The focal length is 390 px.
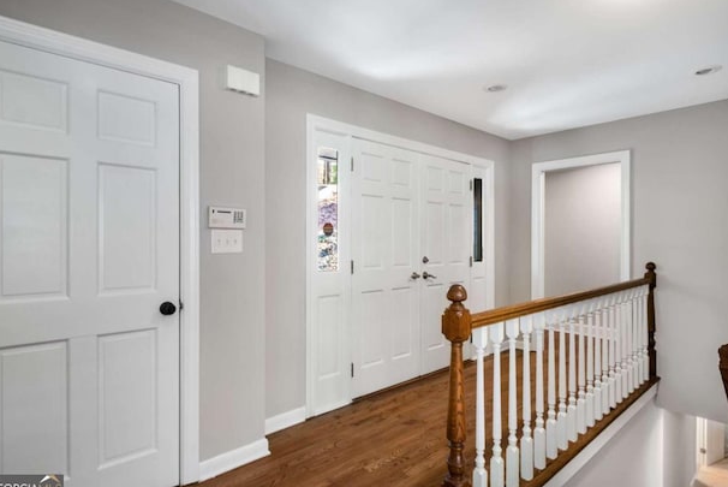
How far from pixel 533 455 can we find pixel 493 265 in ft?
8.24

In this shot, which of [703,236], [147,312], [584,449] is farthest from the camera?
[703,236]

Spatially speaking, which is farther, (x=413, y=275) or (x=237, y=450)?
(x=413, y=275)

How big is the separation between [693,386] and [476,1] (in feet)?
12.0

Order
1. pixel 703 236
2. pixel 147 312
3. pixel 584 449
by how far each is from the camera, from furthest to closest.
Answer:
1. pixel 703 236
2. pixel 584 449
3. pixel 147 312

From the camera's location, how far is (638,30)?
2154 mm

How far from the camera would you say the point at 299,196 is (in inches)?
107

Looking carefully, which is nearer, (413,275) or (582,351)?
(582,351)

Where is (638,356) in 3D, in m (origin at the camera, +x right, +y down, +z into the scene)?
(2.31, 0.95, 3.22)

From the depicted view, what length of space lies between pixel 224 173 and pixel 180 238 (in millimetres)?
417

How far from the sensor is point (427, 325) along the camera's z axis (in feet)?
11.8

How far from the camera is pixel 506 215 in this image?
451 cm

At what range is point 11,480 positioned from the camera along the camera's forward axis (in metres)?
1.61

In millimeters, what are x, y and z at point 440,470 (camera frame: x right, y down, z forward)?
(422, 1252, 2131)

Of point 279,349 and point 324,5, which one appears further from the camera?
point 279,349

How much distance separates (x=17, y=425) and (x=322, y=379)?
5.51 feet

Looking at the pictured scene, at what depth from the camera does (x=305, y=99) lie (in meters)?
2.74

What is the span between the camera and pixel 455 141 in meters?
3.90

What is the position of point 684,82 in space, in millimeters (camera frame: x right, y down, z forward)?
(2408, -1210, 2870)

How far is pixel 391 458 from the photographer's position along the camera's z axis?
225 cm

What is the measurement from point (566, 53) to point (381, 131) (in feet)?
4.61

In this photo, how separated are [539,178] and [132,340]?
4.16 meters

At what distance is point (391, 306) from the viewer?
3295 mm
